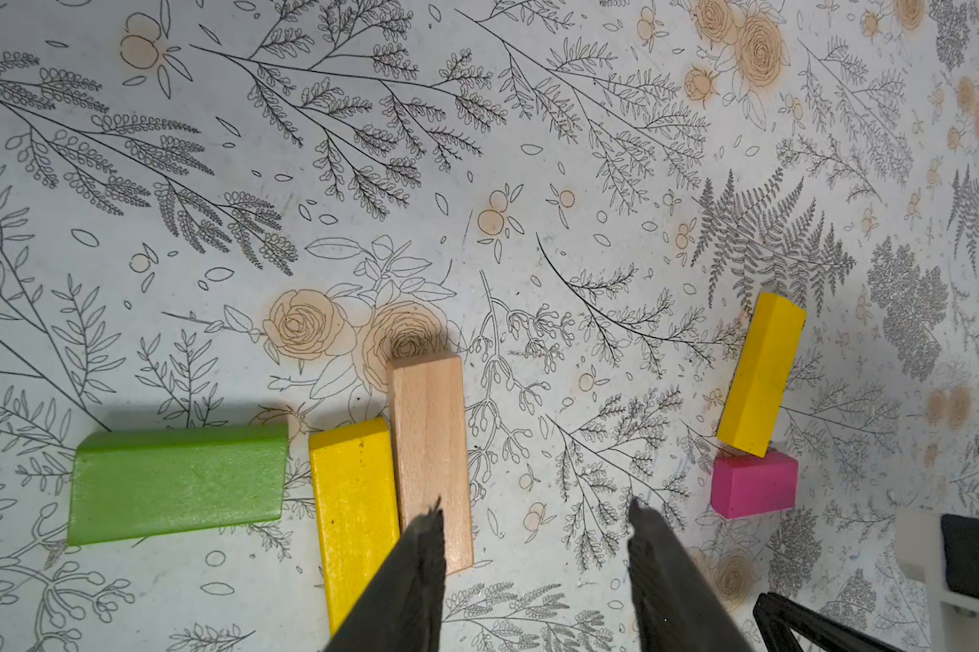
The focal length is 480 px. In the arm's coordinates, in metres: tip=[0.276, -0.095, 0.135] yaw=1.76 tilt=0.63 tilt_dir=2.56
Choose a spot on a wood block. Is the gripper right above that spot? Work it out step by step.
Wood block: pixel (423, 380)
Going straight down, the gripper lands at: (402, 384)
Gap right in the picture: about 0.008 m
Gap up in the picture: about 0.000 m
Picture right, in the arm's axes = (cos(yaw), sin(yaw)) = (cos(1.76), sin(1.76)) = (-0.188, 0.982)
Picture up, in the arm's axes = (-sin(yaw), cos(yaw)) = (-0.982, -0.188)
Move = gap right * picture right + gap up * picture up = 0.008 * (-0.188, 0.982) + 0.000 * (-0.982, -0.188) = (-0.002, 0.008) m
New position = tip + move = (0.276, -0.095) + (-0.002, 0.008) = (0.274, -0.087) m
Length of the move = sqrt((-0.002)^2 + 0.008^2) = 0.008 m
Lined up (within 0.02 m)? 0.008 < 0.02, so yes
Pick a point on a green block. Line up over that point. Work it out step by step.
Green block: pixel (158, 481)
Going straight down, the gripper lands at: (402, 384)
Gap right in the picture: about -0.082 m
Gap up in the picture: about -0.021 m
Picture right, in the arm's axes = (cos(yaw), sin(yaw)) = (cos(1.76), sin(1.76)) = (-0.188, 0.982)
Picture up, in the arm's axes = (-sin(yaw), cos(yaw)) = (-0.982, -0.188)
Move = gap right * picture right + gap up * picture up = -0.082 * (-0.188, 0.982) + (-0.021) * (-0.982, -0.188) = (0.036, -0.077) m
New position = tip + move = (0.276, -0.095) + (0.036, -0.077) = (0.312, -0.172) m
Length of the move = sqrt(0.036^2 + (-0.077)^2) = 0.085 m
Already lined up (within 0.02 m)? 0.085 >= 0.02, so no
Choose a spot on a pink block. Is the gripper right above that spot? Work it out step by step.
Pink block: pixel (750, 483)
Going straight down, the gripper lands at: (402, 384)
Gap right in the picture: about 0.208 m
Gap up in the picture: about -0.084 m
Picture right, in the arm's axes = (cos(yaw), sin(yaw)) = (cos(1.76), sin(1.76)) = (-0.188, 0.982)
Picture up, in the arm's axes = (-sin(yaw), cos(yaw)) = (-0.982, -0.188)
Move = gap right * picture right + gap up * picture up = 0.208 * (-0.188, 0.982) + (-0.084) * (-0.982, -0.188) = (0.043, 0.220) m
New position = tip + move = (0.276, -0.095) + (0.043, 0.220) = (0.319, 0.125) m
Length of the move = sqrt(0.043^2 + 0.220^2) = 0.224 m
Lined up (within 0.02 m)? 0.224 >= 0.02, so no
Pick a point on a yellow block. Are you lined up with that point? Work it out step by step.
Yellow block: pixel (779, 318)
Going straight down, the gripper lands at: (402, 384)
Gap right in the picture: about 0.226 m
Gap up in the picture: about 0.010 m
Picture right, in the arm's axes = (cos(yaw), sin(yaw)) = (cos(1.76), sin(1.76)) = (-0.188, 0.982)
Picture up, in the arm's axes = (-sin(yaw), cos(yaw)) = (-0.982, -0.188)
Move = gap right * picture right + gap up * picture up = 0.226 * (-0.188, 0.982) + 0.010 * (-0.982, -0.188) = (-0.052, 0.220) m
New position = tip + move = (0.276, -0.095) + (-0.052, 0.220) = (0.224, 0.125) m
Length of the move = sqrt((-0.052)^2 + 0.220^2) = 0.226 m
Lined up (within 0.02 m)? 0.226 >= 0.02, so no
